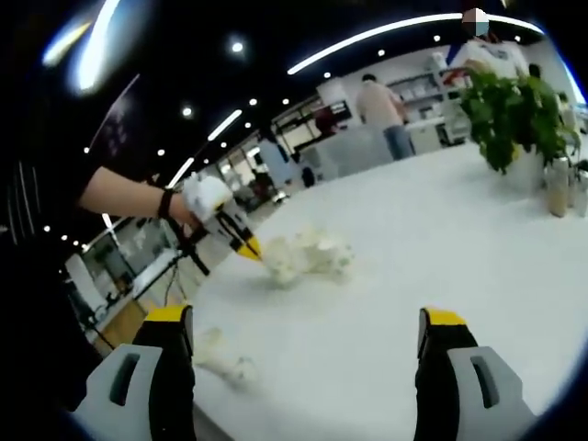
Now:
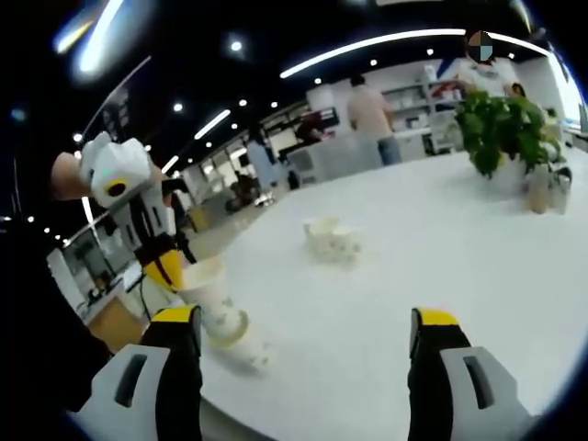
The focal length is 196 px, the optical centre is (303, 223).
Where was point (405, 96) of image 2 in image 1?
[417, 85]
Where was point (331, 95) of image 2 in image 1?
[342, 88]
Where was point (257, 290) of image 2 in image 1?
[252, 301]
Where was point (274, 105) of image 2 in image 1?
[285, 102]
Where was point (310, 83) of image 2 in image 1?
[319, 77]
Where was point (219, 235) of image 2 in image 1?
hidden
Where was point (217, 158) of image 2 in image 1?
[233, 157]
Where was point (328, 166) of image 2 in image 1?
[339, 162]
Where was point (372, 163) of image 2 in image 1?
[383, 158]
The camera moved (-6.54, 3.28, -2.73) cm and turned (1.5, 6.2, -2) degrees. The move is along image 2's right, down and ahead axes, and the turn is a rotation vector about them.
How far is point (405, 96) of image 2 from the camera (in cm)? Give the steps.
Same point in image 1: (417, 85)
Lens distortion: too large to triangulate
Estimated depth ≈ 348.5 cm
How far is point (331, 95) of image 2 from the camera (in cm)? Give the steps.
Same point in image 1: (342, 88)
Lens distortion: too large to triangulate
Estimated depth ≈ 422.6 cm
